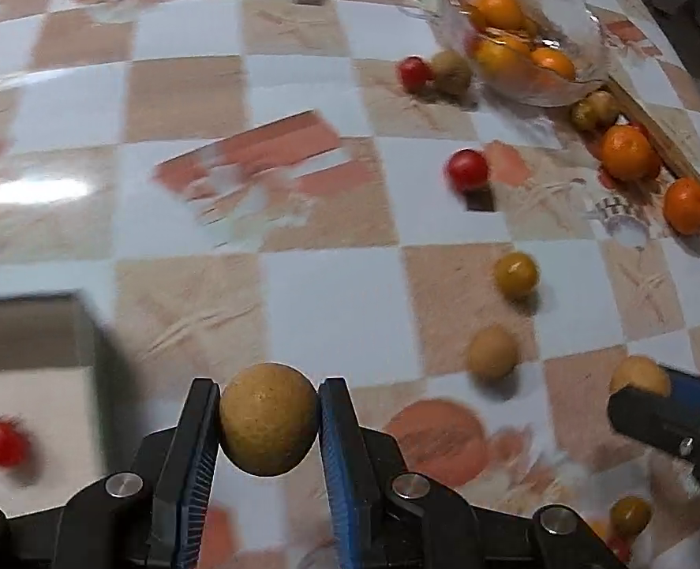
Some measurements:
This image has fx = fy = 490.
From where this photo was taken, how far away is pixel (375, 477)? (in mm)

80 mm.

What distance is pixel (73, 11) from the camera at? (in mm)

I'd say 245 mm.

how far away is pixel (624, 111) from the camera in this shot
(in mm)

Close to 317 mm.

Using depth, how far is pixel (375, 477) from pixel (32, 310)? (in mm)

About 145 mm.

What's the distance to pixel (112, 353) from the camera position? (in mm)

Roughly 182 mm from the viewpoint.

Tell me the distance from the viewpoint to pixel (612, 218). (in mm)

That's 277 mm.

